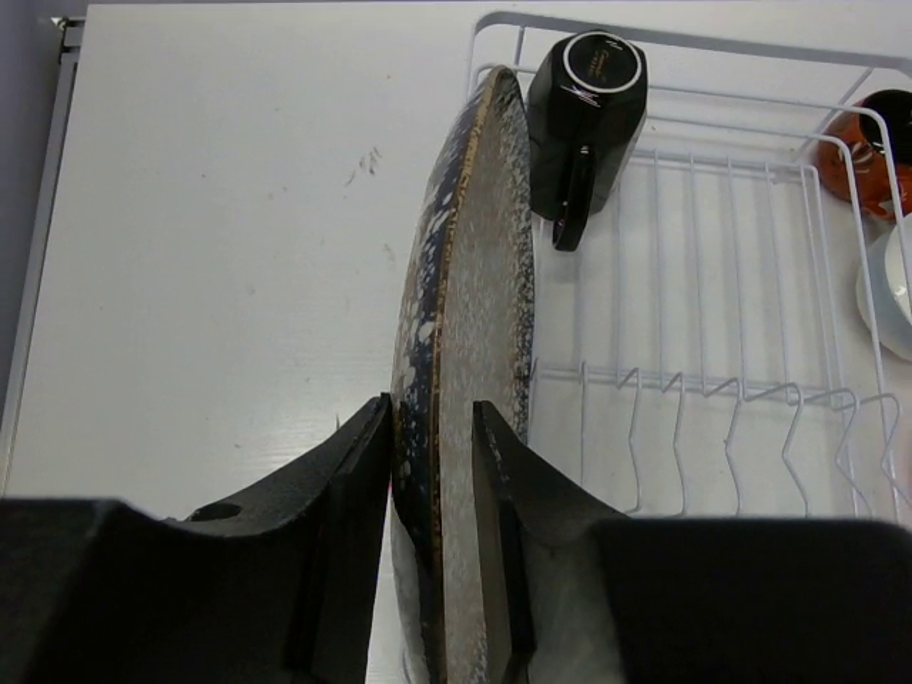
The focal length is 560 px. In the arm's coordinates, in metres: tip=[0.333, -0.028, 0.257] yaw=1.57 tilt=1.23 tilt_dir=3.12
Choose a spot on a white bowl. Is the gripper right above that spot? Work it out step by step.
White bowl: at (885, 255)
Going straight down, the gripper lands at: (431, 411)
Gap right in the image ≈ 0.314 m
Gap up in the image ≈ 0.160 m
Image right, in the arm's axes = (cos(yaw), sin(yaw)) = (cos(1.57), sin(1.57)) = (0.001, 1.000)
Image up, in the arm's axes = (-sin(yaw), cos(yaw)) = (-1.000, 0.001)
Move = gap right * image right + gap up * image up = 0.314 * (0.001, 1.000) + 0.160 * (-1.000, 0.001) = (-0.160, 0.314) m
New position = tip + move = (0.333, -0.028) + (-0.160, 0.314) = (0.173, 0.286) m
Distance to move = sqrt((-0.160)^2 + 0.314^2) = 0.352 m
Lined up (within 0.02 m)? 0.352 >= 0.02, so no
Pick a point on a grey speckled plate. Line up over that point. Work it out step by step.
Grey speckled plate: at (482, 234)
Going straight down, the gripper lands at: (431, 411)
Gap right in the image ≈ 0.020 m
Gap up in the image ≈ 0.090 m
Image right, in the arm's axes = (cos(yaw), sin(yaw)) = (cos(1.57), sin(1.57)) = (0.001, 1.000)
Image up, in the arm's axes = (-sin(yaw), cos(yaw)) = (-1.000, 0.001)
Move = gap right * image right + gap up * image up = 0.020 * (0.001, 1.000) + 0.090 * (-1.000, 0.001) = (-0.090, 0.020) m
New position = tip + move = (0.333, -0.028) + (-0.090, 0.020) = (0.243, -0.008) m
Distance to move = sqrt((-0.090)^2 + 0.020^2) = 0.092 m
Lined up before moving (within 0.02 m)? 0.092 >= 0.02, so no
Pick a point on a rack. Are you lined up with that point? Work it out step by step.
Rack: at (714, 378)
Going straight down, the gripper lands at: (431, 411)
Gap right in the image ≈ 0.213 m
Gap up in the image ≈ 0.087 m
Image right, in the arm's axes = (cos(yaw), sin(yaw)) = (cos(1.57), sin(1.57)) = (0.001, 1.000)
Image up, in the arm's axes = (-sin(yaw), cos(yaw)) = (-1.000, 0.001)
Move = gap right * image right + gap up * image up = 0.213 * (0.001, 1.000) + 0.087 * (-1.000, 0.001) = (-0.087, 0.213) m
New position = tip + move = (0.333, -0.028) + (-0.087, 0.213) = (0.246, 0.185) m
Distance to move = sqrt((-0.087)^2 + 0.213^2) = 0.230 m
Lined up (within 0.02 m)? 0.230 >= 0.02, so no
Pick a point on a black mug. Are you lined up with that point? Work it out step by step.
Black mug: at (590, 84)
Going straight down, the gripper lands at: (431, 411)
Gap right in the image ≈ 0.088 m
Gap up in the image ≈ 0.220 m
Image right, in the arm's axes = (cos(yaw), sin(yaw)) = (cos(1.57), sin(1.57)) = (0.001, 1.000)
Image up, in the arm's axes = (-sin(yaw), cos(yaw)) = (-1.000, 0.001)
Move = gap right * image right + gap up * image up = 0.088 * (0.001, 1.000) + 0.220 * (-1.000, 0.001) = (-0.220, 0.088) m
New position = tip + move = (0.333, -0.028) + (-0.220, 0.088) = (0.113, 0.060) m
Distance to move = sqrt((-0.220)^2 + 0.088^2) = 0.237 m
Lined up (within 0.02 m)? 0.237 >= 0.02, so no
